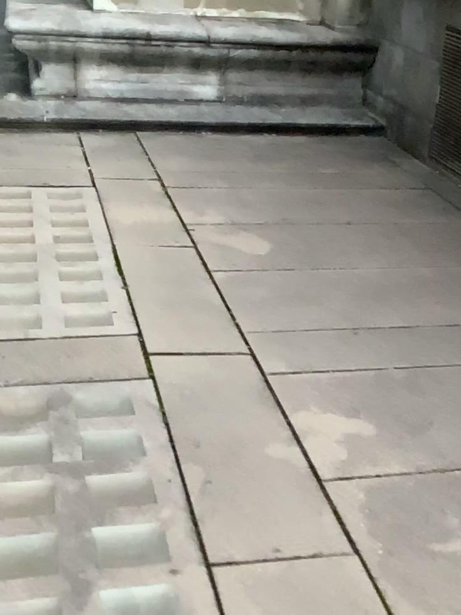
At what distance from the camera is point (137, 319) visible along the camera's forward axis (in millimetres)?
3973

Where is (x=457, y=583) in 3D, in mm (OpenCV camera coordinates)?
(567, 689, 2434)

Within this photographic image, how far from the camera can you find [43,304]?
4.07 meters

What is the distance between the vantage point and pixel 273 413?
3.26 m

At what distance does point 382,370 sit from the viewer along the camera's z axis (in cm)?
361

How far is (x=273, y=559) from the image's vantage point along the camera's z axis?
8.22 feet

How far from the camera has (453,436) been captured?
3149mm

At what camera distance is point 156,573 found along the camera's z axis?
2437mm

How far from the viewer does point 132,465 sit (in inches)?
115

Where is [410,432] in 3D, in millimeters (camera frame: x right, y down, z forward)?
(580, 402, 3175)

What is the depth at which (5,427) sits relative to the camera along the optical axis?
3.11 metres

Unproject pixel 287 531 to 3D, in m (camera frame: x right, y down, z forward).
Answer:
(0.15, 0.59, 2.63)
